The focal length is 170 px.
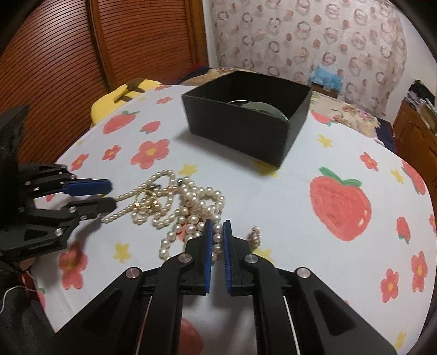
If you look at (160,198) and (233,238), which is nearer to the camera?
(233,238)

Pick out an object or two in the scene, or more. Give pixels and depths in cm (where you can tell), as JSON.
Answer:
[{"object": "yellow plush toy", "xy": [123, 93], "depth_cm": 54.5}, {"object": "open black box", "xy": [246, 128], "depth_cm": 15.6}, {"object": "small beaded ring", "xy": [255, 236]}, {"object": "greenish bangle", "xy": [262, 108]}]

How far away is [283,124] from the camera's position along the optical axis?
126 millimetres

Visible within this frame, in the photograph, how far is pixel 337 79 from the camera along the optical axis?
3.890 ft

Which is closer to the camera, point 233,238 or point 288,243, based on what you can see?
point 233,238

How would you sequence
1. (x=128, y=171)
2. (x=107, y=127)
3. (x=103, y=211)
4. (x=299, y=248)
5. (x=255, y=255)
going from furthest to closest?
(x=107, y=127)
(x=128, y=171)
(x=103, y=211)
(x=299, y=248)
(x=255, y=255)

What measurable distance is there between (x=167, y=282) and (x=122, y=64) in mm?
1012

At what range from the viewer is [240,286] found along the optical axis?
0.066 m

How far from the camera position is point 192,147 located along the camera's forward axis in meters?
0.200

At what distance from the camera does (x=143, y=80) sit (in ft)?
1.952

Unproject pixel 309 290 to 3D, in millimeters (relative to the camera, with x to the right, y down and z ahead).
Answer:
(39, 45, 53)

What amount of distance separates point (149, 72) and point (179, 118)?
875 millimetres

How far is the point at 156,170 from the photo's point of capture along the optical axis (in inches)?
7.17

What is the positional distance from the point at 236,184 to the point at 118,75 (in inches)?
36.67

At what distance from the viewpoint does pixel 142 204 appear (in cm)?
15.1

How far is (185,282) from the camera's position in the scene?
67 millimetres

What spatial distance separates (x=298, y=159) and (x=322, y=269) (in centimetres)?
12.0

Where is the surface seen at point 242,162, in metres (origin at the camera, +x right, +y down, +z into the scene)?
(0.027, -0.023, 0.176)
